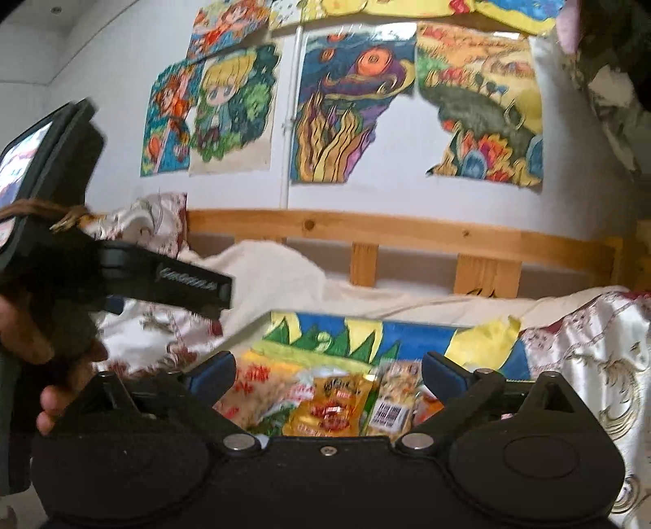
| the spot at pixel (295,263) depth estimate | 534 mm |
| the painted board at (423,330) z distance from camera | 390 mm |
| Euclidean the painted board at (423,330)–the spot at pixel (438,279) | 162 mm |
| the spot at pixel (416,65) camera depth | 492 mm |
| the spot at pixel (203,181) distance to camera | 711 mm |
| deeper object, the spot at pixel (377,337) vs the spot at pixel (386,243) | the spot at pixel (386,243) |
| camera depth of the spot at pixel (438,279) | 519 mm |
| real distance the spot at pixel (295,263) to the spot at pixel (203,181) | 391 mm |
